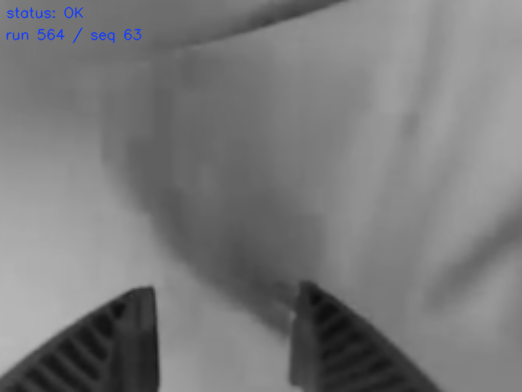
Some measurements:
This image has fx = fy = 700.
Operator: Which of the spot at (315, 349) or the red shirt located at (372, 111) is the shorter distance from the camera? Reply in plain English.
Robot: Of the red shirt located at (372, 111) and the spot at (315, 349), the one nearer the lens is the spot at (315, 349).
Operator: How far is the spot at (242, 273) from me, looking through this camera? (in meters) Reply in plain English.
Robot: The spot at (242, 273) has a depth from the camera of 0.184 m.
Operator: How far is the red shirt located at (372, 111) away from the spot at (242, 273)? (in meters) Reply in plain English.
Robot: A straight line from the red shirt located at (372, 111) to the spot at (242, 273) would be 0.053 m long.
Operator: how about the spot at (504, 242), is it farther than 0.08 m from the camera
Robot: Yes
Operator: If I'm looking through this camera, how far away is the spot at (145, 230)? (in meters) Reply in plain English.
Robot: The spot at (145, 230) is at a depth of 0.187 m.
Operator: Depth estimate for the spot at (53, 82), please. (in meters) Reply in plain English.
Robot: The camera sees the spot at (53, 82) at a depth of 0.184 m.
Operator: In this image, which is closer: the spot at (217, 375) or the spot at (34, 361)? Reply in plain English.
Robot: Weighing the spot at (217, 375) against the spot at (34, 361) for camera distance, the nearer is the spot at (34, 361).
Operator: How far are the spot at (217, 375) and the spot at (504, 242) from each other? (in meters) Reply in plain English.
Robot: The 3D distance between the spot at (217, 375) and the spot at (504, 242) comes to 0.081 m.
